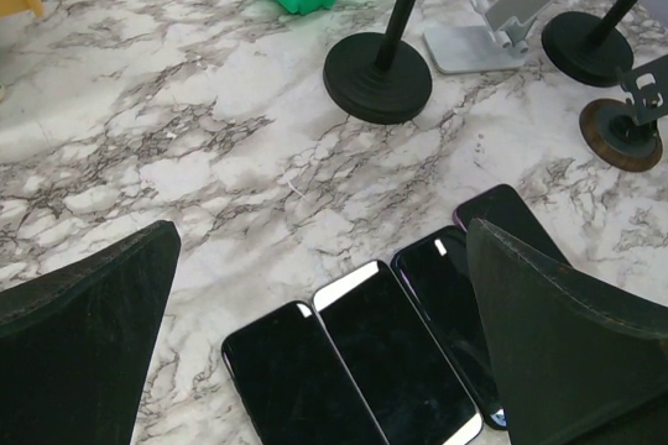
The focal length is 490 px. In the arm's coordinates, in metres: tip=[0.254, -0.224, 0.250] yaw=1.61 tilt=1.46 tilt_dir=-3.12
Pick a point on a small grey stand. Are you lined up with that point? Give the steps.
Small grey stand: pixel (462, 50)
Spot straight below the gripper: (273, 374)
Gap right in the image ≈ 0.181 m
Gap up in the image ≈ 0.344 m
Image right, in the arm's axes = (cos(yaw), sin(yaw)) = (cos(1.61), sin(1.61)) = (-0.039, 0.999)
Image up, in the arm's axes = (-sin(yaw), cos(yaw)) = (-0.999, -0.039)
Move = gap right · image right + gap up · image up = 0.181 · (-0.039, 0.999) + 0.344 · (-0.999, -0.039) = (-0.351, 0.167) m
New position = tip + move = (0.254, -0.224) + (-0.351, 0.167) = (-0.097, -0.057) m
Distance to move = √((-0.351)² + 0.167²) = 0.389 m
Lined up (within 0.02 m)? 0.389 ≥ 0.02, so no
